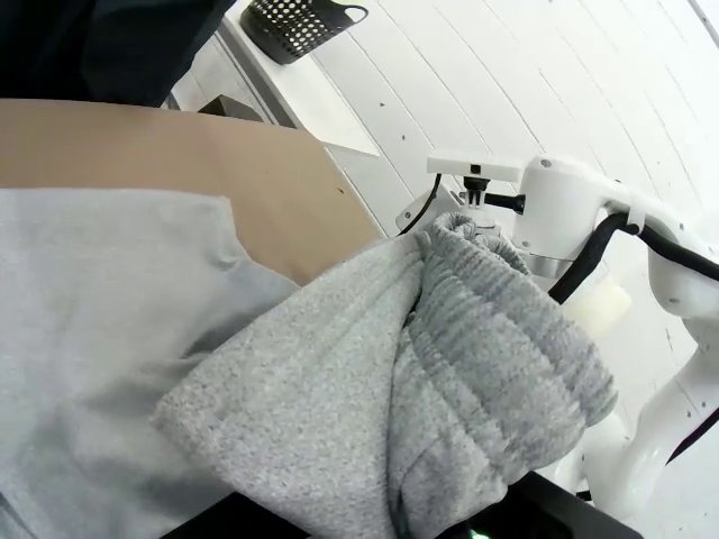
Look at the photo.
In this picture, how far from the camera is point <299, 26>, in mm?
~787 mm
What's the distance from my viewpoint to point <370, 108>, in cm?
~160.1 cm
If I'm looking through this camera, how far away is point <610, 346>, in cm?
~156.0 cm
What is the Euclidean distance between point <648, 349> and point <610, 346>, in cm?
~19.3 cm
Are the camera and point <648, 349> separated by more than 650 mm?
Yes
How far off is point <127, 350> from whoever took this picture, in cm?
~20.5 cm
